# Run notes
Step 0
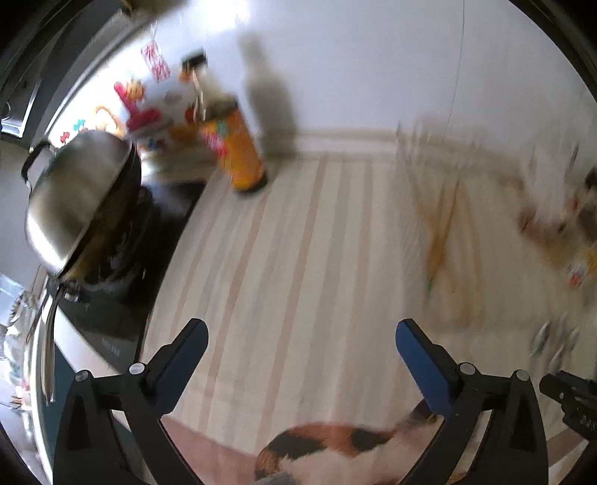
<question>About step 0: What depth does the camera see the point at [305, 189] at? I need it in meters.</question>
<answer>0.355 m.</answer>
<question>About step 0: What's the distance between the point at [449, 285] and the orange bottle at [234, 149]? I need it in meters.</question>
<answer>0.337 m.</answer>
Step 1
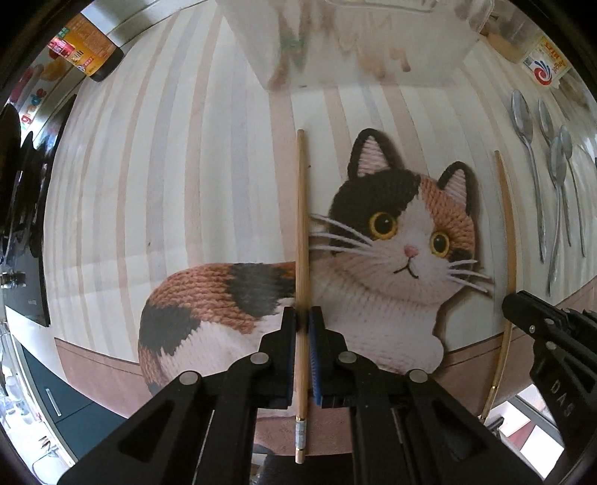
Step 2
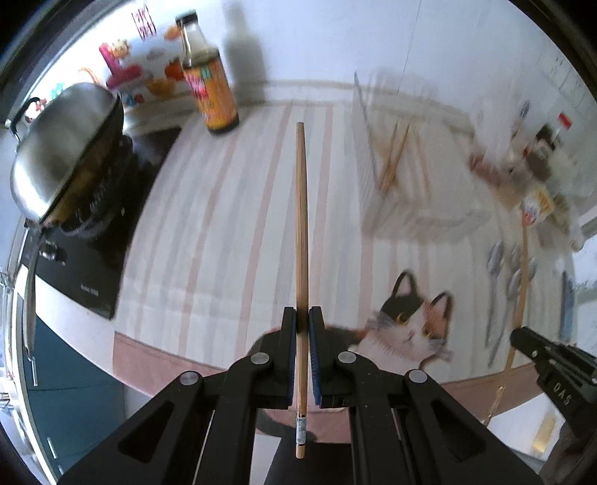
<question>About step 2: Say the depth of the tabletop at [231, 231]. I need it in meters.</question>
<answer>0.302 m.</answer>
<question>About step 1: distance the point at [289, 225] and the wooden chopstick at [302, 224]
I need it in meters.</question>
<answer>0.008 m.</answer>
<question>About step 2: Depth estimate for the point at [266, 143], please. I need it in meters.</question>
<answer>0.350 m.</answer>
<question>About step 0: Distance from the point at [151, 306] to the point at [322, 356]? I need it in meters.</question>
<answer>0.276 m.</answer>
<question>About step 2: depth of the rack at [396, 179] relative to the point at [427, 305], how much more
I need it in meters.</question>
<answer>0.058 m.</answer>
